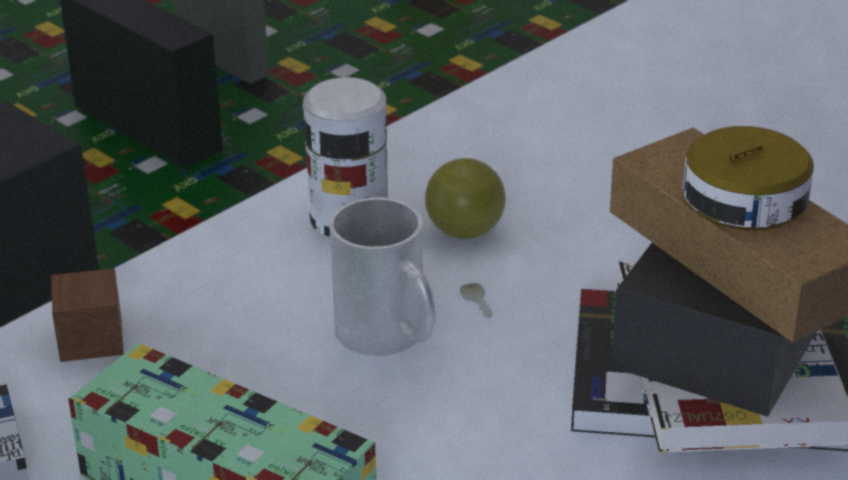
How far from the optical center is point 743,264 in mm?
1121

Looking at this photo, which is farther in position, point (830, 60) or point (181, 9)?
point (181, 9)

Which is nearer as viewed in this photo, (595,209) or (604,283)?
(604,283)

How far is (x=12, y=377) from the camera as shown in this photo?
1.26 meters

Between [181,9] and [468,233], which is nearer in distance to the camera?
[468,233]

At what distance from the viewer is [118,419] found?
1.11 m

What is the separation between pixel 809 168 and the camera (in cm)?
113.0

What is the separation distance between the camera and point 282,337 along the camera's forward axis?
1298mm

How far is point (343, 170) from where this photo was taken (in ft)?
4.46

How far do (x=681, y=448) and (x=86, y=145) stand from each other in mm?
2376

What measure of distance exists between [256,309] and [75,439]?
0.725 ft

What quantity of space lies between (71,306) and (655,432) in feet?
1.43

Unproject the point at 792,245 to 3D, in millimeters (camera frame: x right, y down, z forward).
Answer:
(242, 4, 1115)

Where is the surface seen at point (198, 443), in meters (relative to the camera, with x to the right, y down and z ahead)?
(-0.145, 0.131, 1.092)

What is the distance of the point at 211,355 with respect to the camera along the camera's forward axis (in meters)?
1.28

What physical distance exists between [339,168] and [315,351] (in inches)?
6.35

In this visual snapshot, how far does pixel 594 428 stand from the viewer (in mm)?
1203
